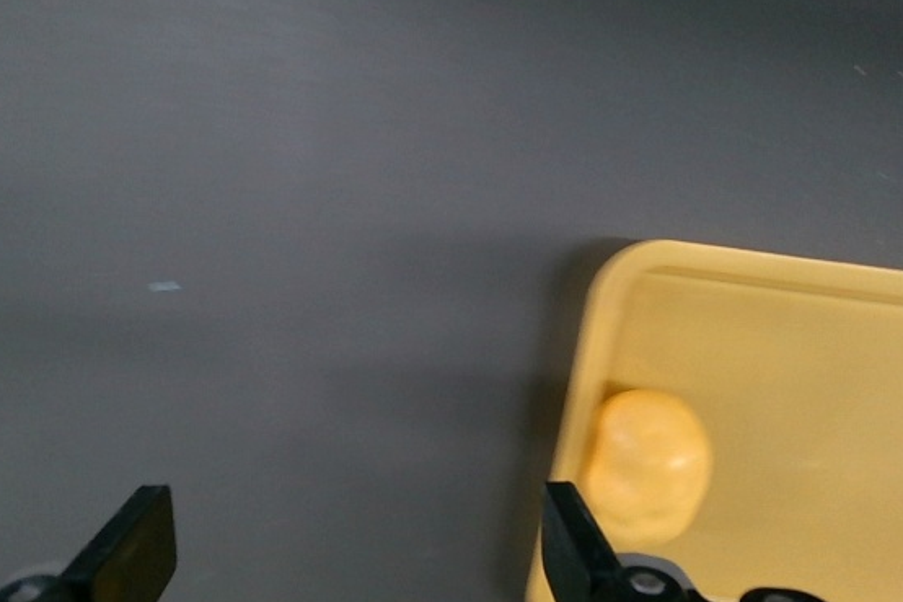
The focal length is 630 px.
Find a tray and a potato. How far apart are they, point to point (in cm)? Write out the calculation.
Tray: at (819, 330), depth ≈ 37.0 cm
Potato: at (651, 464), depth ≈ 34.7 cm
Gap in the image plane ≈ 13.1 cm
Depth gap = 37.0 − 34.7 = 2.3 cm
Distance = √(gap in the image plane² + depth gap²) = √(13.1² + 2.3²) = 13.3 cm
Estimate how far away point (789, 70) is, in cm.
34.0
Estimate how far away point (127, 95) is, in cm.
35.6
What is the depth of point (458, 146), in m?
0.356
